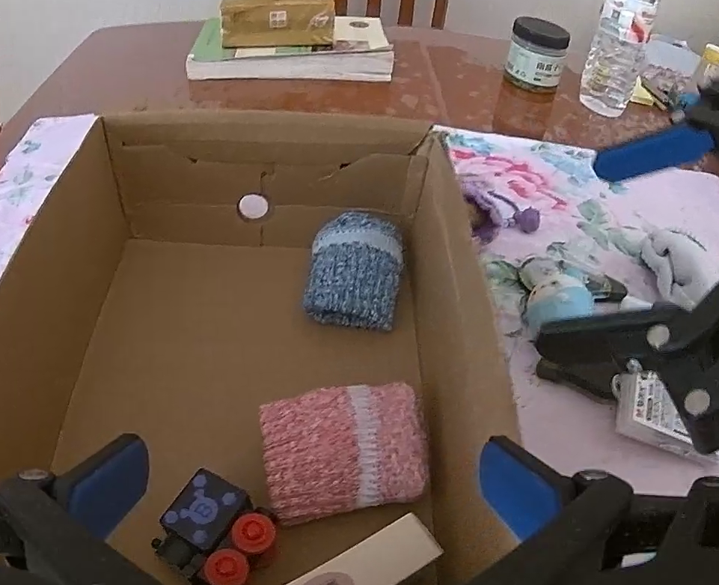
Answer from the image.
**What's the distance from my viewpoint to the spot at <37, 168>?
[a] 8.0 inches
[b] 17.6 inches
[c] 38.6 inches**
[b] 17.6 inches

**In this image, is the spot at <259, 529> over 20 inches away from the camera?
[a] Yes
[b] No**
[b] No

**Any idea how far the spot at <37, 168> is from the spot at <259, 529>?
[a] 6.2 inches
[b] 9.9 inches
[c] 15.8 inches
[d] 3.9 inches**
[c] 15.8 inches

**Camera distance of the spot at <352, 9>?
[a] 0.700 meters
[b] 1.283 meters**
[b] 1.283 meters

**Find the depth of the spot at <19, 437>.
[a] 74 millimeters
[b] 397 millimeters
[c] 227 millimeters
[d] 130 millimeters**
[c] 227 millimeters

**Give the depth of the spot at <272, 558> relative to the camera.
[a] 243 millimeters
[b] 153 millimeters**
[a] 243 millimeters

